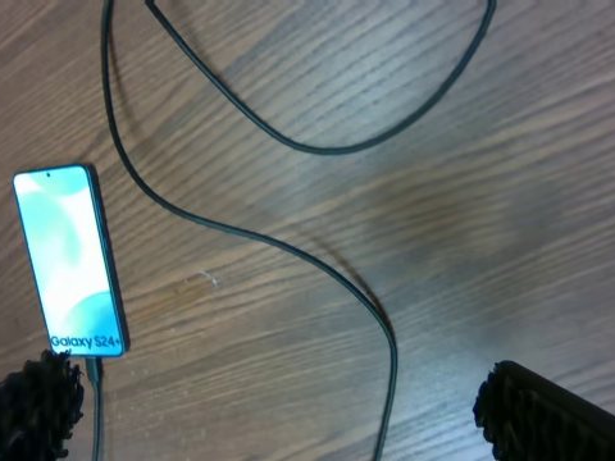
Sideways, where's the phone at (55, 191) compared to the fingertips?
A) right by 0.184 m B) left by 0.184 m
B
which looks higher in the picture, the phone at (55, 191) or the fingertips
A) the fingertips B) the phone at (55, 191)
B
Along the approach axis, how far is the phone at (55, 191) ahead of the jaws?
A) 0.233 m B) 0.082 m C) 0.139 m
A
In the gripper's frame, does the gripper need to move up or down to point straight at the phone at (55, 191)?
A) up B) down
B
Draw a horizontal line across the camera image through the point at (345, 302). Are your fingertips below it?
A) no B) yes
B
